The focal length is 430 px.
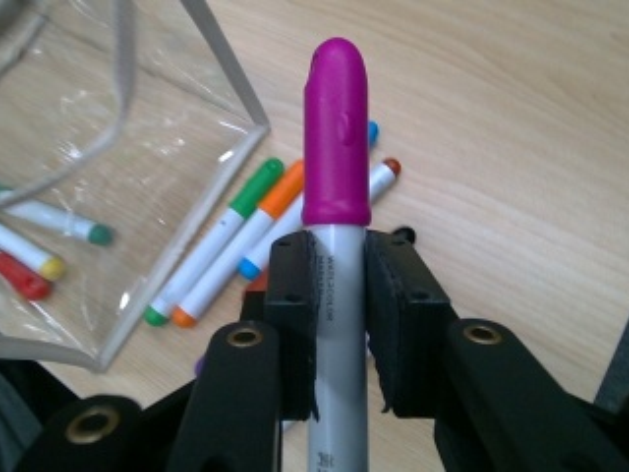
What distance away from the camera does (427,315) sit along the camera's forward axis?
76 mm

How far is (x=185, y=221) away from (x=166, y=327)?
0.071m

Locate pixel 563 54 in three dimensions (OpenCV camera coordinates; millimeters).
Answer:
(181, -133, 315)

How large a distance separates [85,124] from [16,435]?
0.792 feet

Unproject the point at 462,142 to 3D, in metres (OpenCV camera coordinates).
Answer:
(0.103, -0.065, 0.298)

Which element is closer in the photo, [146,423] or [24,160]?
[146,423]

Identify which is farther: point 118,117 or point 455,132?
point 118,117

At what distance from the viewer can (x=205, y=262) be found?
272 mm

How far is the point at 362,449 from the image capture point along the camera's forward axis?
9.4 centimetres

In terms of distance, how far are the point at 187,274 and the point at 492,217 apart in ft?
0.652

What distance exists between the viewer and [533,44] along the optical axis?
32.0 cm

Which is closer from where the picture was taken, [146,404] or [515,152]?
[146,404]

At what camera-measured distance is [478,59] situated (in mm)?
320

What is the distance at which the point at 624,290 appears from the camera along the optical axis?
10.14 inches

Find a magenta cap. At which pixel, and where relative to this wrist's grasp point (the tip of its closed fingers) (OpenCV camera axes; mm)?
(337, 148), offset (0, -30, 2)

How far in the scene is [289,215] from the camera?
277 millimetres

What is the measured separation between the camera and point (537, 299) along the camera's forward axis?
0.853ft

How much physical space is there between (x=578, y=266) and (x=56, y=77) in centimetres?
41.6
